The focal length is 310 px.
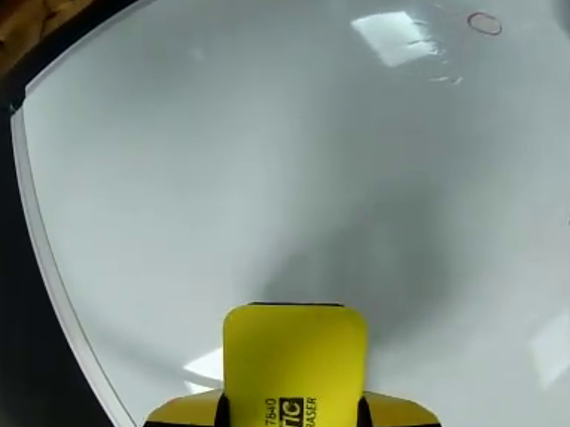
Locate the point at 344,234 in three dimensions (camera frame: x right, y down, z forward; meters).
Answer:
(0.031, 0.011, 0.161)

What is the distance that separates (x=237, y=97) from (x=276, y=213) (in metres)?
0.075

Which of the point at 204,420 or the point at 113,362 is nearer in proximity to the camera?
the point at 204,420

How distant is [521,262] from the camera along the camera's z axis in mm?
153

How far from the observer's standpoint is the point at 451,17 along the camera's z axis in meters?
0.186

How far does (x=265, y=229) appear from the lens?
6.45 inches

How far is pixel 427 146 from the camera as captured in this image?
16.8 cm

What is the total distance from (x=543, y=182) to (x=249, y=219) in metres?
0.197

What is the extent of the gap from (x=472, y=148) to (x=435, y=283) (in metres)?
0.088

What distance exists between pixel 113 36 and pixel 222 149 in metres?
0.154

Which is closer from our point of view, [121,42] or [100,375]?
[100,375]

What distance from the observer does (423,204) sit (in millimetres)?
162

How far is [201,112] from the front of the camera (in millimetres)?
178

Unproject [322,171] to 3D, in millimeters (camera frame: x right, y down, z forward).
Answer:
(20, -23, 168)

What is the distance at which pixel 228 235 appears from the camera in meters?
0.164

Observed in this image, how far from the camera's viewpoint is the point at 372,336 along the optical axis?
151mm

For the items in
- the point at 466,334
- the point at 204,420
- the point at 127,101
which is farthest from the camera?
the point at 127,101

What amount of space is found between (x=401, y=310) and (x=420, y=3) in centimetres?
22.6

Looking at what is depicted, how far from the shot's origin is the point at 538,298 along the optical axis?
0.486 ft

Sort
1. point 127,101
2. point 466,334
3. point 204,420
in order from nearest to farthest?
point 204,420 → point 466,334 → point 127,101

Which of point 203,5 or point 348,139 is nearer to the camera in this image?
point 348,139

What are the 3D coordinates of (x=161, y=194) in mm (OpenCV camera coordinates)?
(-71, -13, 171)

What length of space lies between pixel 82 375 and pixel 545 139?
1.189 feet
